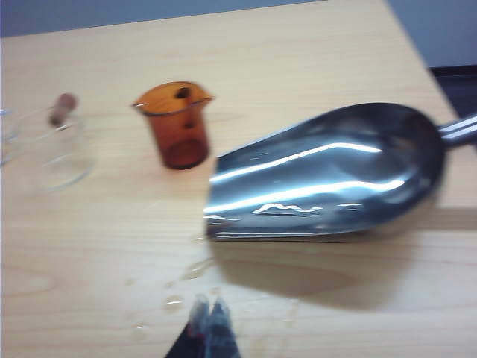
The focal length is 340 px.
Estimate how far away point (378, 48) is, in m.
0.448
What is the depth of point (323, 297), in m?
0.207
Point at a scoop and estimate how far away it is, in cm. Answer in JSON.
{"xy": [328, 175], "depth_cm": 25.5}
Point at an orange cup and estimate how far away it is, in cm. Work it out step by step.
Position in the image: (175, 123)
Edge pixels: (163, 83), (204, 160)
Apparent span = sqrt((204 - 163)**2 + (160 - 83)**2) = 87 px
Actual span ~ 7.9 cm
Distance = focal length * actual span / apparent span = 340 * 7.9 / 87 = 30.9 cm
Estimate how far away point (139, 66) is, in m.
0.514
